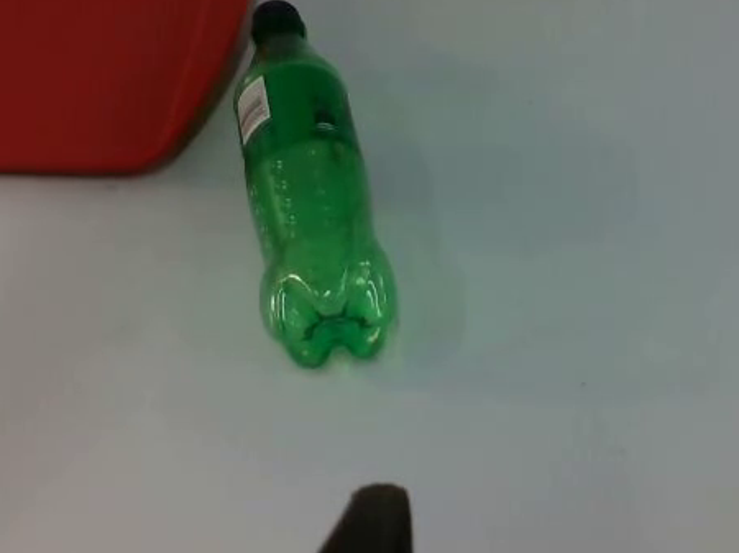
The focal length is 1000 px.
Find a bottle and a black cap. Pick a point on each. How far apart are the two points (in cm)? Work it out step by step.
Bottle: at (327, 291), depth ≈ 44.7 cm
Black cap: at (276, 17), depth ≈ 58.0 cm
Offset in the image plane ≈ 16.4 cm
Depth offset = 58.0 − 44.7 = 13.3 cm
Straight-line distance = √(offset in the image plane² + depth offset²) = √(16.4² + 13.3²) = 21.1 cm
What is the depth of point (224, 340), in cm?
48.6
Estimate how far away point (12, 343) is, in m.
0.486
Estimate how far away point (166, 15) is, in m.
0.647
